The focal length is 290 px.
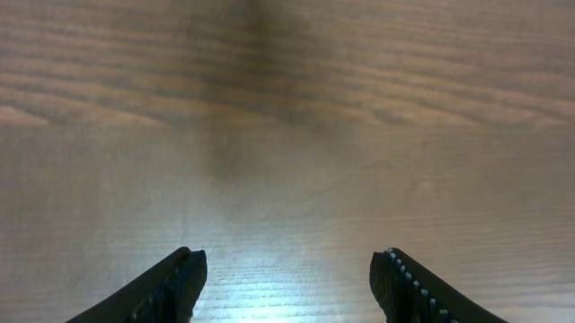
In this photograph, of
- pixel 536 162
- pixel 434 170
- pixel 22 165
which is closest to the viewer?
pixel 22 165

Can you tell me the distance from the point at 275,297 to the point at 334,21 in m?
0.228

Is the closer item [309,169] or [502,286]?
[309,169]

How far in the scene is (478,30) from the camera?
0.268m

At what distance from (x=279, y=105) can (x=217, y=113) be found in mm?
48

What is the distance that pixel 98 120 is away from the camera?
0.205 metres

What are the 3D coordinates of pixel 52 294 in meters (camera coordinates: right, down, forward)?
(-0.161, 0.090, 0.196)

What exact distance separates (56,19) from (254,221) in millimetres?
200

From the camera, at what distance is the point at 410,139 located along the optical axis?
251 mm

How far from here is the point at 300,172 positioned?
0.232 meters

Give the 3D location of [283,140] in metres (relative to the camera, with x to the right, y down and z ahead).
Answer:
(-0.005, -0.017, 0.230)

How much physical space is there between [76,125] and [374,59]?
0.233 metres

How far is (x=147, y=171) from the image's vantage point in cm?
21.1

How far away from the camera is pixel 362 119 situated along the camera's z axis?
243mm

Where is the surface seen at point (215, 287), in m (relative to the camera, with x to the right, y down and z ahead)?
(-0.056, 0.094, 0.217)

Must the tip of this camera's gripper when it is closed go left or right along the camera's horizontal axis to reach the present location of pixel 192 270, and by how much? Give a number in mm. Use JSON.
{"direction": "left", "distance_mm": 30}

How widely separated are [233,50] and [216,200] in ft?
0.379

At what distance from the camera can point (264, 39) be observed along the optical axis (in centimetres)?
22.9

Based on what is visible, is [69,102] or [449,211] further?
[449,211]

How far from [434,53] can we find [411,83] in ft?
0.124

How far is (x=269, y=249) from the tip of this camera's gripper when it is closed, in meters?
0.135

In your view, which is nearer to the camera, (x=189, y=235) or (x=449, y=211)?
(x=189, y=235)

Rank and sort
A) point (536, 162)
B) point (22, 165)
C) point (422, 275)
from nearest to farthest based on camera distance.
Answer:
point (422, 275)
point (22, 165)
point (536, 162)

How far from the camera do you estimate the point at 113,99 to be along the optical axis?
20.7 centimetres

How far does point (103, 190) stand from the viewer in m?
0.204

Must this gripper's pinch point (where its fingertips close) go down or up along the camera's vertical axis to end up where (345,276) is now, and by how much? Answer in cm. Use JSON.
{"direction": "down", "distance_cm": 6.0}

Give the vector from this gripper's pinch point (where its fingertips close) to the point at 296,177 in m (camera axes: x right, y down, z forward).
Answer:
(0.007, -0.022, 0.136)
